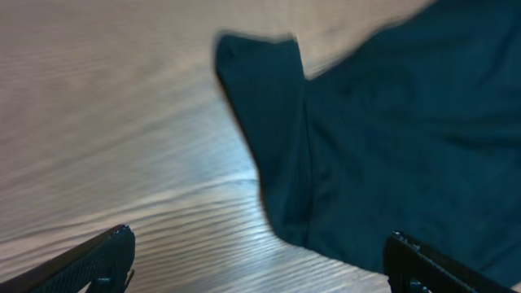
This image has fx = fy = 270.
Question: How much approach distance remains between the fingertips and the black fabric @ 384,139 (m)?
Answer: That'd be 0.16 metres.

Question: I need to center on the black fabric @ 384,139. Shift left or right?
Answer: Right, that's it.

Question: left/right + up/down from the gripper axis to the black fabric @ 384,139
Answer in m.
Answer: It's 0.12 metres to the right and 0.03 metres down.

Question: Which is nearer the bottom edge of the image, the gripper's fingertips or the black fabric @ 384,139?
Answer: The gripper's fingertips are nearer the bottom of the image than the black fabric @ 384,139.

